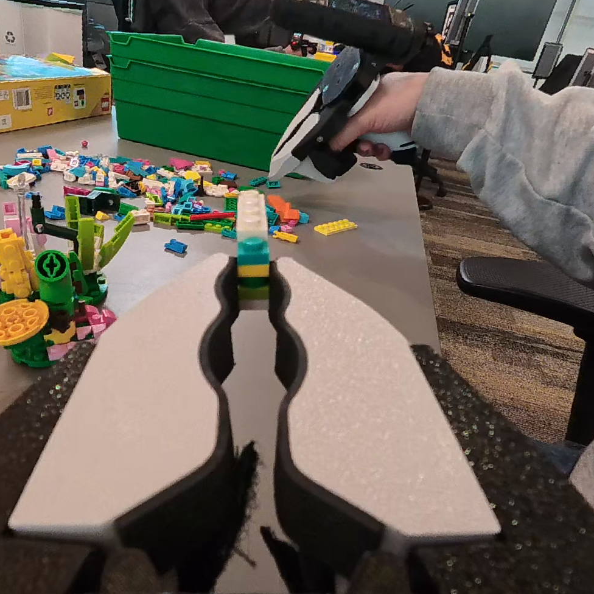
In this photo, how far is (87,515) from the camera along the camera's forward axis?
2.44 inches

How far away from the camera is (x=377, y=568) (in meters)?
0.060

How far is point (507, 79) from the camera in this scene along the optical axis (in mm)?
410

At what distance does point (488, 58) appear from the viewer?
3267 mm

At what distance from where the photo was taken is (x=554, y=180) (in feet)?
1.266

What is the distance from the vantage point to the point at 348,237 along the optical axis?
1.575ft

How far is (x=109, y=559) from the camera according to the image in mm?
58

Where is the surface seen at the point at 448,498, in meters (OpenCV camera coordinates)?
(0.020, 0.028, 0.070)

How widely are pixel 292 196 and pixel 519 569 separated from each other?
0.520 meters

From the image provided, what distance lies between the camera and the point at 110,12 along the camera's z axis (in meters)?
4.588

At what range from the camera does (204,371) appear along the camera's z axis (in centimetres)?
8.7

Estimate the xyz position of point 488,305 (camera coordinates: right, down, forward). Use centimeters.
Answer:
(77.1, 3.4, 212.0)

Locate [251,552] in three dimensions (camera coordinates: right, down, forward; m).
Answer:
(-0.018, 0.093, 0.177)

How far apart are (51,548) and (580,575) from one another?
0.064 meters
